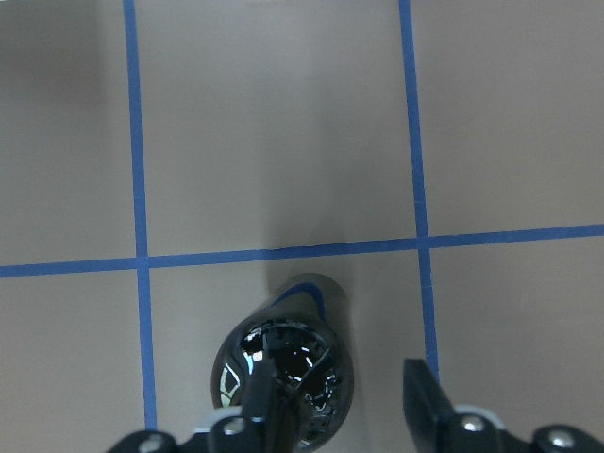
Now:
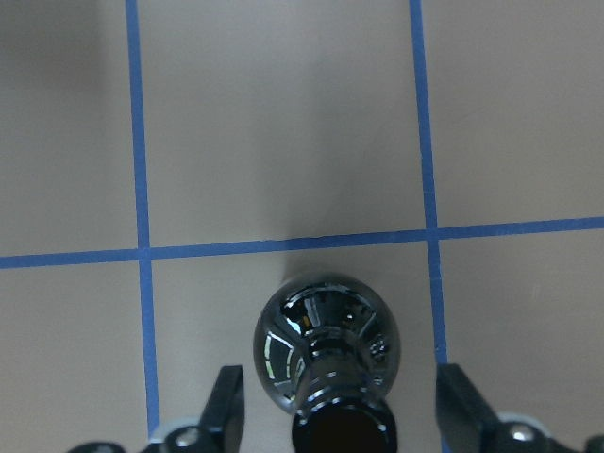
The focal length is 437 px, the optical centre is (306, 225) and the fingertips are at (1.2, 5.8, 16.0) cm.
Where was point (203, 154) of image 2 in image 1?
[201, 164]
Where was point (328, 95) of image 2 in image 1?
[322, 107]
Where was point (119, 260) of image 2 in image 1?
[117, 268]
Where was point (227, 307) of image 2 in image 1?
[224, 314]
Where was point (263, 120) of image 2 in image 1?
[260, 131]
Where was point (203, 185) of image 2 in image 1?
[201, 195]
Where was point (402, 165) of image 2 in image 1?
[393, 175]
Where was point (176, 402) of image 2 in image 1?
[174, 408]
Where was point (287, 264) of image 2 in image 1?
[282, 273]
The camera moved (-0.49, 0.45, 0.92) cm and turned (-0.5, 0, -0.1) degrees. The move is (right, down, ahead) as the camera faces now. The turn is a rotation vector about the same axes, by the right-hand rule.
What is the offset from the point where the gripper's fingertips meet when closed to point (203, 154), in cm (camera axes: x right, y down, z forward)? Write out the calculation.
Match in image 1: (201, 164)
Lens distortion: small
Corrected for the turn = (201, 164) rotated by (0.5, 0, 0.1) degrees = (201, 160)
Parallax in y = 160 − 154 = 6 px, too small to triangulate
Estimated depth ≈ 36.6 cm
Right of the camera = (x − centre x) × depth / focal length = (203 − 306) × 36.6 / 437 = -8.6 cm
Down from the camera = (y − centre y) × depth / focal length = (154 − 225) × 36.6 / 437 = -5.9 cm
From the fingertips = (right, down, depth) − fingertips = (-8.6, -5.9, 36.6) − (1.2, 5.8, 16.0) = (-9.8, -11.7, 20.6) cm
Would closing now pinch that exact spot? no
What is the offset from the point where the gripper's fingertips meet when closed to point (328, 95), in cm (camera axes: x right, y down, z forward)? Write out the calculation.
Match in image 1: (322, 107)
Lens distortion: small
Corrected for the turn = (322, 107) rotated by (0.5, 0, 0.1) degrees = (322, 103)
Parallax in y = 103 − 95 = 8 px, too small to triangulate
Estimated depth ≈ 36.8 cm
Right of the camera = (x − centre x) × depth / focal length = (328 − 306) × 36.8 / 437 = 1.9 cm
Down from the camera = (y − centre y) × depth / focal length = (95 − 225) × 36.8 / 437 = -10.9 cm
From the fingertips = (right, down, depth) − fingertips = (1.9, -10.9, 36.8) − (1.2, 5.8, 16.0) = (0.7, -16.7, 20.8) cm
Would closing now pinch that exact spot? no
